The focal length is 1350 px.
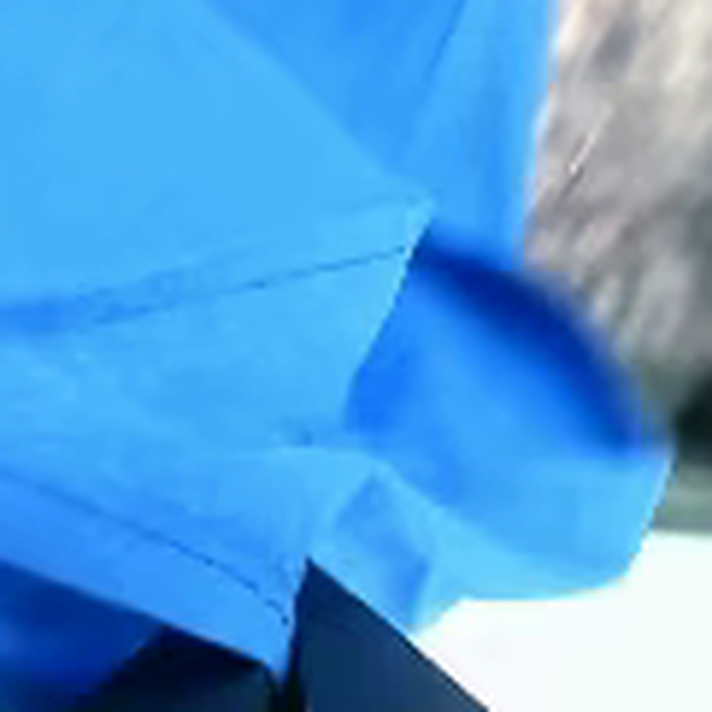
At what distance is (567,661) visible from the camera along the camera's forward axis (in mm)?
458

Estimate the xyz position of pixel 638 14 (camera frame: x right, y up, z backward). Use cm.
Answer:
(8.3, 10.1, -41.4)

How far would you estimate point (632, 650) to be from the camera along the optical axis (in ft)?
1.51

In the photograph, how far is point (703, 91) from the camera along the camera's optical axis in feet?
1.38

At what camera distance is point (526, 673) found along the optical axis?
0.46 metres

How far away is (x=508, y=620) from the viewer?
45.1 centimetres

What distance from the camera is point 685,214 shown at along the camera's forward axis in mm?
430

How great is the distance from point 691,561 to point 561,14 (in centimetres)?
18.4

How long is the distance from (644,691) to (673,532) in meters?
0.06

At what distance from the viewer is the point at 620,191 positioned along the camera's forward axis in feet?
1.40

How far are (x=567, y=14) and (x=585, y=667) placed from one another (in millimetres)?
213

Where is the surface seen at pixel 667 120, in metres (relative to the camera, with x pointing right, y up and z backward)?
(0.094, 0.071, -0.422)

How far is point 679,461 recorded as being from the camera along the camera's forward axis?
44.8 centimetres

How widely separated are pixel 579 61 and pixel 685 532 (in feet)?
0.52

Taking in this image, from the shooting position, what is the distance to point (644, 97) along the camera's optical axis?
0.42 m

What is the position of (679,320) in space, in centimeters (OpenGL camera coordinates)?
(10.2, 1.1, -43.7)
